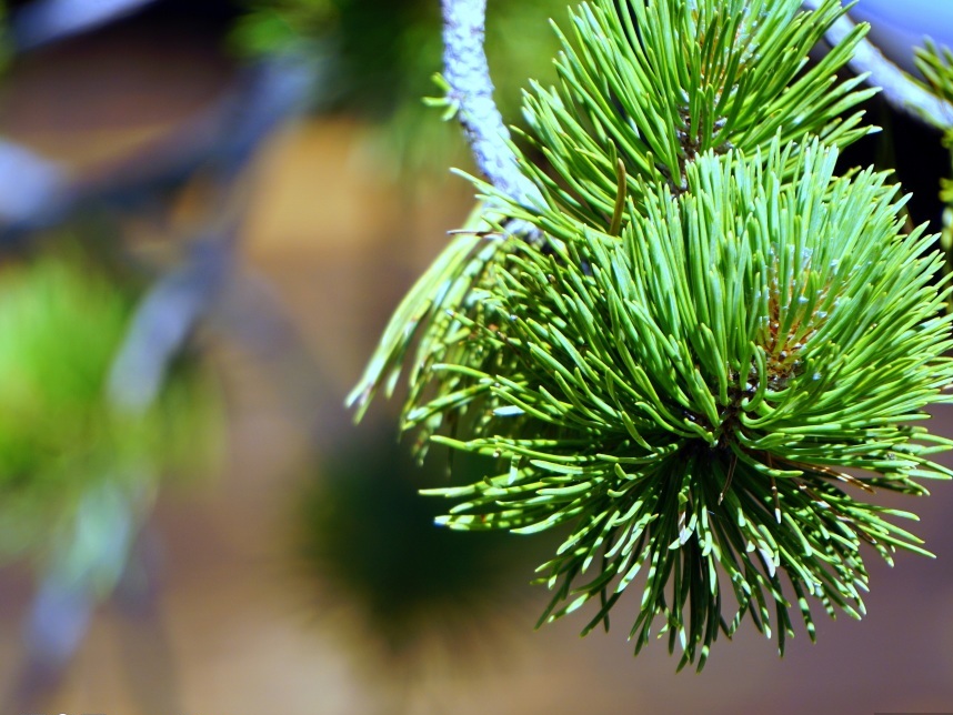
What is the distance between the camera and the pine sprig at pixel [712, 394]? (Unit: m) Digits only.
0.237

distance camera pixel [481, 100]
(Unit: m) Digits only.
0.257

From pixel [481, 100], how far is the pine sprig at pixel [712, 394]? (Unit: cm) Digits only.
7.6

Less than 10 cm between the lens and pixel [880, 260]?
No.

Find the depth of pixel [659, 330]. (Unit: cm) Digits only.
23.1

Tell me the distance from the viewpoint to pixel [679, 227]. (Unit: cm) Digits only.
23.1

